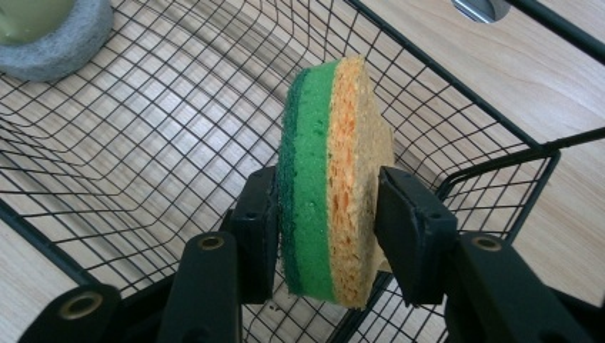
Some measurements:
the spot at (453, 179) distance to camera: 8 inches
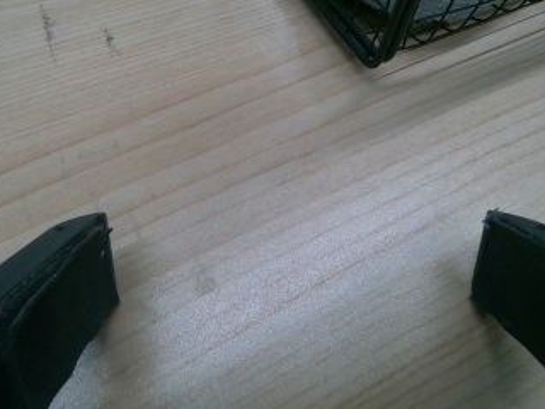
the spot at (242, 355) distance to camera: 4 inches
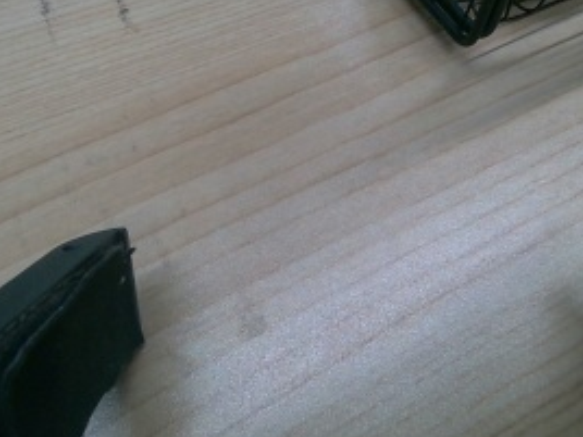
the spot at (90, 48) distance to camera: 5 inches
